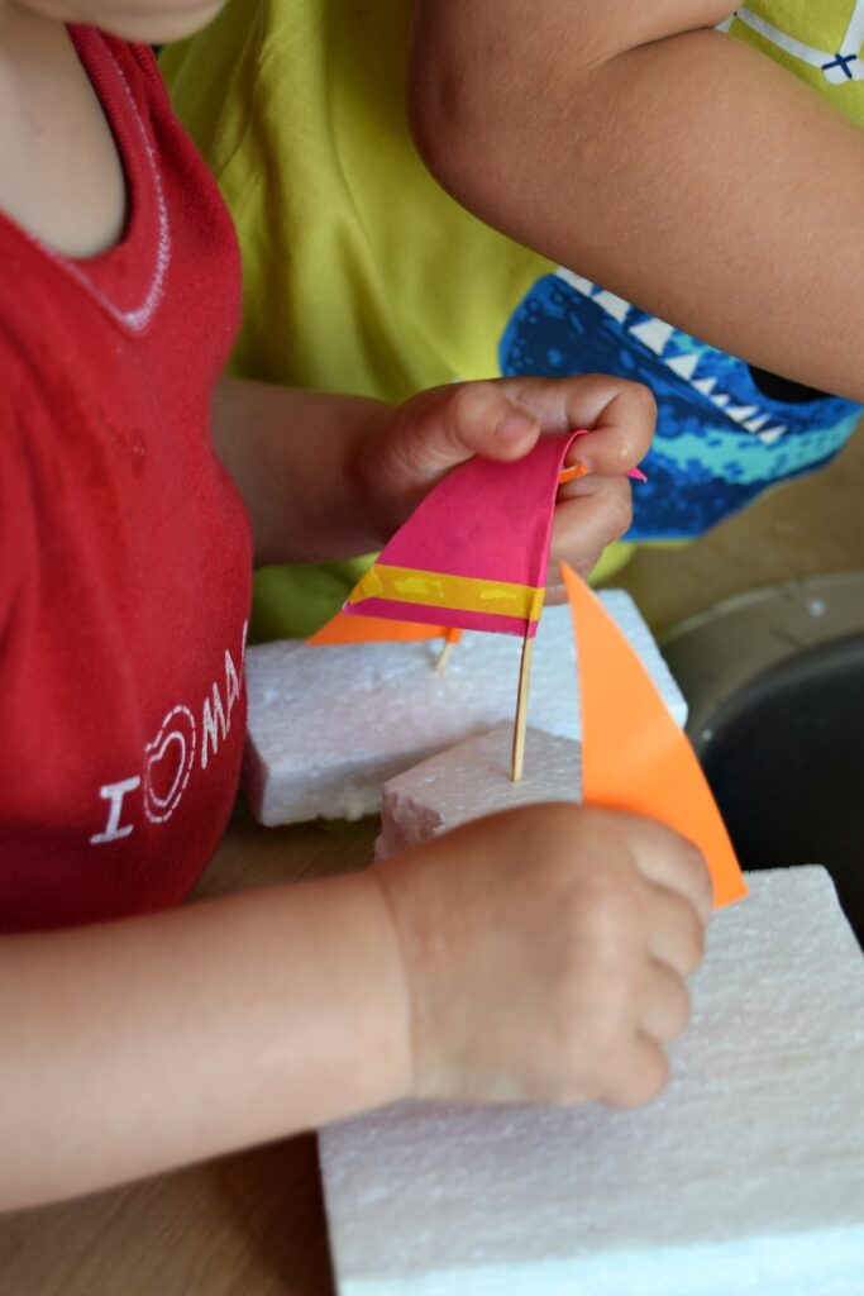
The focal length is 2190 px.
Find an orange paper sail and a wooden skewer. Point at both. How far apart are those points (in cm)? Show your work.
Orange paper sail: at (641, 743), depth ≈ 46.2 cm
Wooden skewer: at (523, 710), depth ≈ 50.3 cm
Gap across the image ≈ 2.4 cm
Depth gap = 50.3 - 46.2 = 4.1 cm
Total distance = sqrt(gap across the image^2 + depth gap^2) = sqrt(2.4^2 + 4.1^2) = 4.8 cm
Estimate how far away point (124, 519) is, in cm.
49.6
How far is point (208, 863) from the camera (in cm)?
56.0
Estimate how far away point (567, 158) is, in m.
0.531
